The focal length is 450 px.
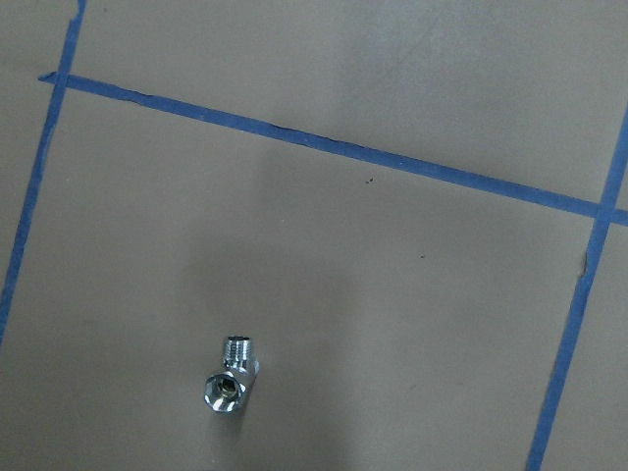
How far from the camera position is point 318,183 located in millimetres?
319

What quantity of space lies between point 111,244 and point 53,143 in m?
0.087

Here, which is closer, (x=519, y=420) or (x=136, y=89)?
(x=519, y=420)

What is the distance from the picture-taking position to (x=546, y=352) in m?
0.307

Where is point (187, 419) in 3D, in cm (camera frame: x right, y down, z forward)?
(-9.1, 13.4, 32.7)

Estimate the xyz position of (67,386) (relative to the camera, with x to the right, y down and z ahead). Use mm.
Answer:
(-183, 113, 334)

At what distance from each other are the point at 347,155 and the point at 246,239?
0.093 m

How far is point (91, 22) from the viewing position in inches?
13.09

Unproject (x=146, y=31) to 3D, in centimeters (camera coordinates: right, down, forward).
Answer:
(-12.2, -14.7, 32.9)

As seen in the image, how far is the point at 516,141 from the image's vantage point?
0.308 metres

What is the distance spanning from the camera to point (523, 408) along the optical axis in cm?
30.9

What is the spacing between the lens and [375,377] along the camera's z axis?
0.317 meters

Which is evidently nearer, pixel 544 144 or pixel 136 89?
pixel 544 144

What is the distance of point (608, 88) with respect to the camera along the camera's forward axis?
11.90 inches

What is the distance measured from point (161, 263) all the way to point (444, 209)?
0.673 ft

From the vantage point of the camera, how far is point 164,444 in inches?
12.95

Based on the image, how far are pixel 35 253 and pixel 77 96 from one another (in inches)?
4.74

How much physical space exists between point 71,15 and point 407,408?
375 mm

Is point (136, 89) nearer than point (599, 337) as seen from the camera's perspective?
No

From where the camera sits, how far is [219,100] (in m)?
0.325

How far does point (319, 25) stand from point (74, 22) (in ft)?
0.597
